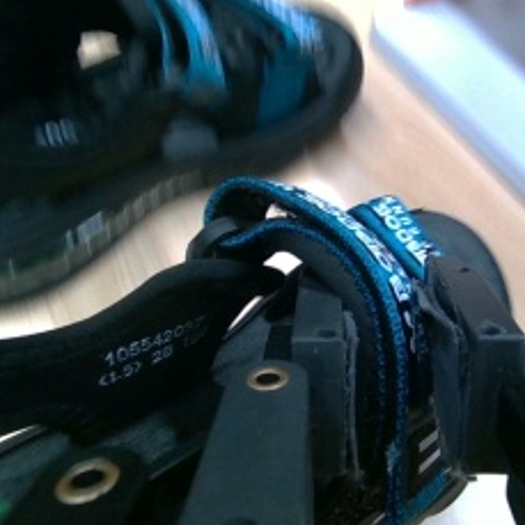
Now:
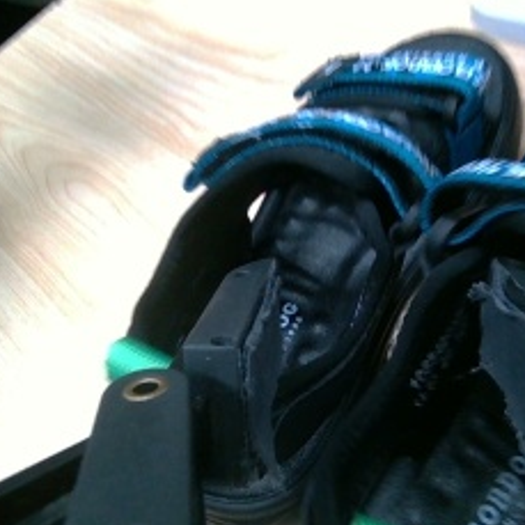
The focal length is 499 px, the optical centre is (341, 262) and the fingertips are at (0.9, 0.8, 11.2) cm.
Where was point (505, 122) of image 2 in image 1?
[331, 103]
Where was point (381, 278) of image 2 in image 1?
[140, 120]
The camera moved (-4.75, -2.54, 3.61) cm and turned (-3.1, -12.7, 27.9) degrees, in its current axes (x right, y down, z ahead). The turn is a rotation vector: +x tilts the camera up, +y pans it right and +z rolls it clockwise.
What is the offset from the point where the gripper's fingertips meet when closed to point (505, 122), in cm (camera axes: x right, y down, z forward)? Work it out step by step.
Same point in image 1: (331, 103)
Lens distortion: small
Without the rotation = (331, 103) rotated by (3.1, 12.7, -27.9) degrees = (357, 70)
Parallax in x = 357 − 505 = -148 px
Pixels from centre = 357 − 341 = 16 px
Depth = (focal length × move right − pixels from centre × move ahead) / parallax = (499 × (-4.75) − 16 × 3.61) / (-148) = (-2370.25 − 57.76) / (-148) = -2428.01 / (-148) = 16.4 cm
Right of the camera = (x − centre x) × depth / focal length = (505 − 341) × 16.4 / 499 = 5.4 cm
Down from the camera = (y − centre y) × depth / focal length = (122 − 262) × 16.4 / 499 = -4.6 cm
Offset = (right, down, depth) − fingertips = (5.4, -4.6, 16.4) − (0.9, 0.8, 11.2) = (4.5, -5.4, 5.2) cm
Between the fingers? no
